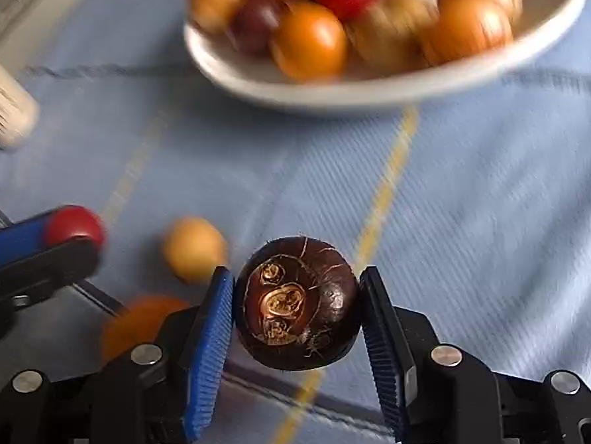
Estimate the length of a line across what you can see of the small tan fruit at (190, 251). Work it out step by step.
Physical span ≈ 2.7 cm
Edge pixels: (170, 270), (217, 229)
Span in pixels = sqrt((217 - 170)^2 + (270 - 229)^2) = 62 px
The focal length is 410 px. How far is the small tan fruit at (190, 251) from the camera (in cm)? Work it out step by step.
Distance = focal length * physical span / span in pixels = 410 * 2.7 / 62 = 17.9 cm
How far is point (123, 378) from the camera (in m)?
0.067
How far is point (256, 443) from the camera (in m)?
0.129
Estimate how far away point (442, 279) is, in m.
0.142
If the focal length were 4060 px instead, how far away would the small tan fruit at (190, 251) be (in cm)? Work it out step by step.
Distance = focal length * physical span / span in pixels = 4060 * 2.7 / 62 = 176.8 cm
